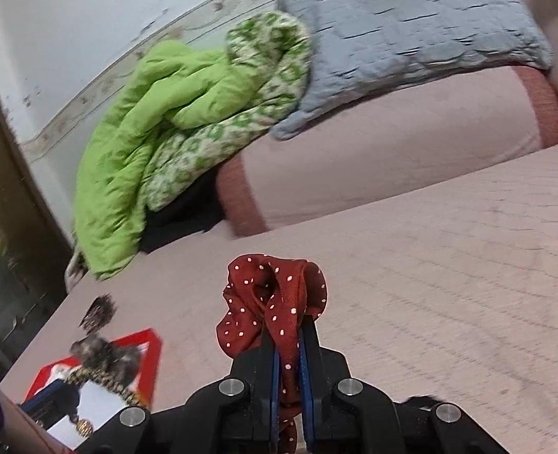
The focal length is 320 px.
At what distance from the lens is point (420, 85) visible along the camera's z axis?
0.549m

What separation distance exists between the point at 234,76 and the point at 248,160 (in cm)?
18.6

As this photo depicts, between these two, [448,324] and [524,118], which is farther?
[524,118]

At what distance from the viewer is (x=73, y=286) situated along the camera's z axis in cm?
86.3

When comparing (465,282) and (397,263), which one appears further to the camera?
(397,263)

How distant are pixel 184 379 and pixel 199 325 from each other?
0.103 metres

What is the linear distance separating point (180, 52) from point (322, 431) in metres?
0.884

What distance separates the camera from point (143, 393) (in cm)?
30.8

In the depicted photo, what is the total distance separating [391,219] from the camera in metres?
0.494

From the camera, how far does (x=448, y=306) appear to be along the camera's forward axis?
0.287 metres

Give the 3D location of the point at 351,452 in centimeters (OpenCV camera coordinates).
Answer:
(1.7, 5.3, 6.0)

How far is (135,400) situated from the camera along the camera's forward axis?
0.294 metres

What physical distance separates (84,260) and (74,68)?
707 mm

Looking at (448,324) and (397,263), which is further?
(397,263)

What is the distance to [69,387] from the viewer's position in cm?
15.8

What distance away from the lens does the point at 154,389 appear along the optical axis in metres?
0.338

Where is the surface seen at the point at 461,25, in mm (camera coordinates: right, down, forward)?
(371, -419, 477)

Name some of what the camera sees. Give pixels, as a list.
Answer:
- red polka-dot scrunchie (273, 303)
